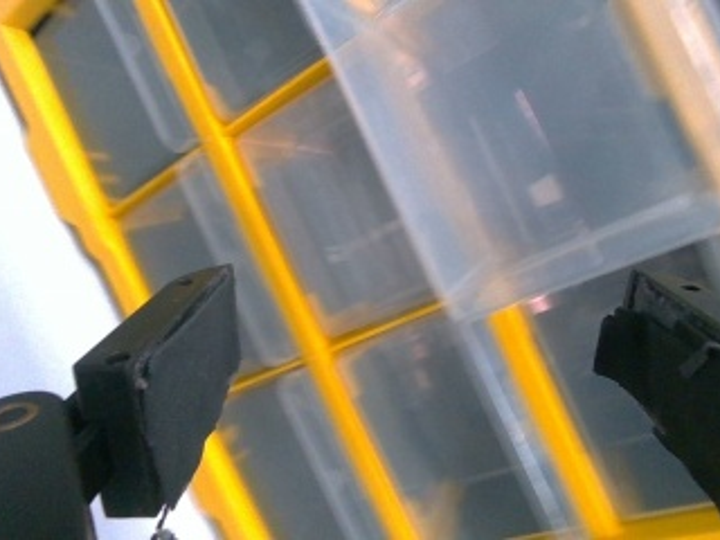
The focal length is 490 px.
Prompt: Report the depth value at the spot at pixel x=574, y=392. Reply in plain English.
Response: 0.206 metres from the camera.

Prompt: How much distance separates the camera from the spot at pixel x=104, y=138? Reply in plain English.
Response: Depth: 0.285 metres.

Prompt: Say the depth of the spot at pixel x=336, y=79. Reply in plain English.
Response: The camera is 0.224 metres from the spot at pixel x=336, y=79.

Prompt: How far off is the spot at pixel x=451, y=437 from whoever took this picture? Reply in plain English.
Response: 0.232 metres from the camera.

